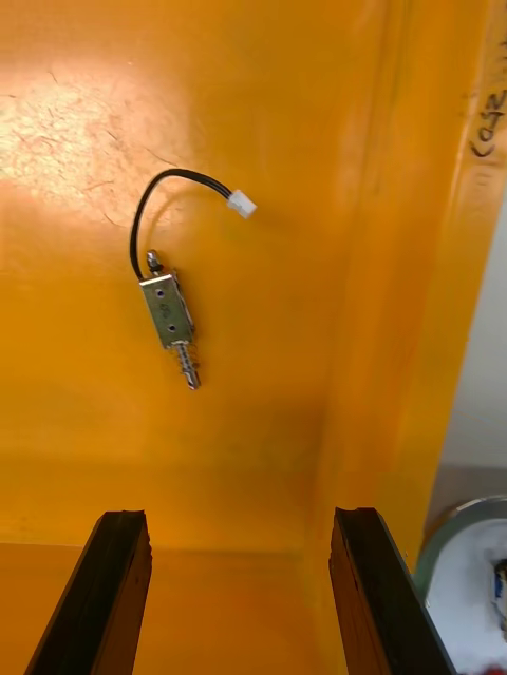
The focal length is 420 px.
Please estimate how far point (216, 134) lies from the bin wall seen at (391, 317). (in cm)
roughly 9.9 centimeters
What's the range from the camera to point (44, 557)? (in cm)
The depth is 21.0 centimeters.
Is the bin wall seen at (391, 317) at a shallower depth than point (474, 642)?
yes
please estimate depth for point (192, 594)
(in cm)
Point (192, 594) sits about 19.9 centimeters away.
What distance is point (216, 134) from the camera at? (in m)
Maybe 0.165 meters.
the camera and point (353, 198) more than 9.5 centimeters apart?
yes
